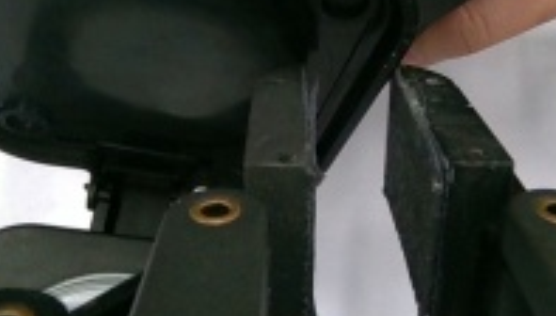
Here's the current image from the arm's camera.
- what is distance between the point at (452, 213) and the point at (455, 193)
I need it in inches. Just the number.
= 0.1
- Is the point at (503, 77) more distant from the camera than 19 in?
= No
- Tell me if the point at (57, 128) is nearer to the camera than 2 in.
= No
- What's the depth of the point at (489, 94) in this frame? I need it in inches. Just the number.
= 11.0
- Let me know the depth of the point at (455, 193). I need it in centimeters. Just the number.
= 7.9
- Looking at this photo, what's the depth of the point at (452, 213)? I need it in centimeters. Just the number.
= 8.0
